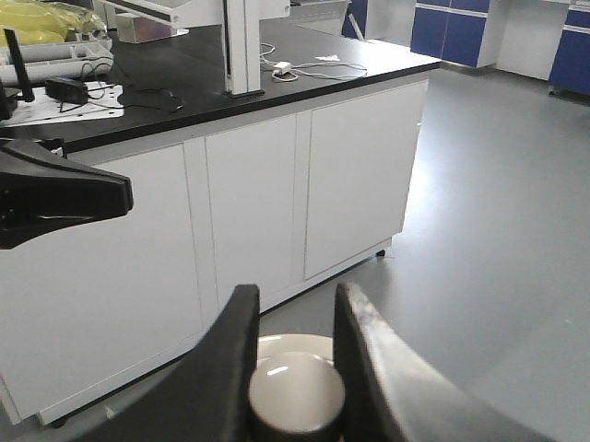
**Question:** Does the spot at [52, 114] lie farther from the camera than the spot at [324, 346]? True or false?
**Answer:** true

**Question:** Does the spot at [585, 289] lie farther from the camera than the spot at [53, 67]? True or false?
**Answer:** true

**Question:** Does the spot at [496, 206] lie farther from the camera than the spot at [51, 27]? True or false?
**Answer:** true

